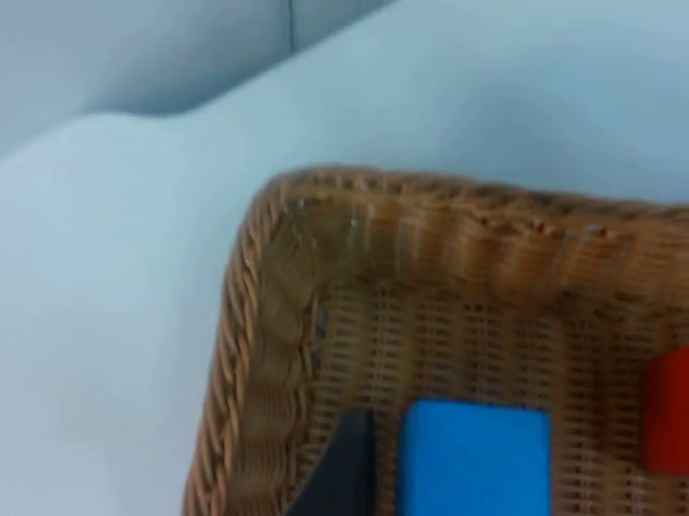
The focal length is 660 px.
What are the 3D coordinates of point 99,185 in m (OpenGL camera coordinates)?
(-0.126, 0.043, -0.337)

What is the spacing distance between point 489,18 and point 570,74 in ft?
0.186

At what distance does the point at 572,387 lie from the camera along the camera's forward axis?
306 mm

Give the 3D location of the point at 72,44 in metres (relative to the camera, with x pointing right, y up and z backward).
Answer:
(-0.127, 0.104, -0.306)

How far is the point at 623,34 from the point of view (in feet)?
1.267

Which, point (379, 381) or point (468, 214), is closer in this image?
point (468, 214)

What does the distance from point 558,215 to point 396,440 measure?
11.9 centimetres

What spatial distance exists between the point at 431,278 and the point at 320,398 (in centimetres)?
7.6

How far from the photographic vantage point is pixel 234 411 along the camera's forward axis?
9.53 inches

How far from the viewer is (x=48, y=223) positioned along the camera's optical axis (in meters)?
0.329

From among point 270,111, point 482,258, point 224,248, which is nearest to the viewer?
point 482,258

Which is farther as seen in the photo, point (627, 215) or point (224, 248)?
point (224, 248)

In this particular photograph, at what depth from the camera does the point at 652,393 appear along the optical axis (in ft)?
0.956

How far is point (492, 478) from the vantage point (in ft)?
0.790

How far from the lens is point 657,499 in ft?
0.957

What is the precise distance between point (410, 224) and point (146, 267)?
5.22 inches

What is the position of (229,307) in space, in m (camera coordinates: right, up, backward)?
(-0.046, -0.015, -0.255)

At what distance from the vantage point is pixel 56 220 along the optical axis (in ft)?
1.080

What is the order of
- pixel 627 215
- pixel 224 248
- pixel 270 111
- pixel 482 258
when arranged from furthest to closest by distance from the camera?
pixel 270 111 > pixel 224 248 > pixel 482 258 > pixel 627 215

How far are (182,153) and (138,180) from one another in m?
0.026

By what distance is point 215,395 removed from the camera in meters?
0.244

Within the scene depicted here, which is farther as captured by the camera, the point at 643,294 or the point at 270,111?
the point at 270,111

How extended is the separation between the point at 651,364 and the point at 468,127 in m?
0.153
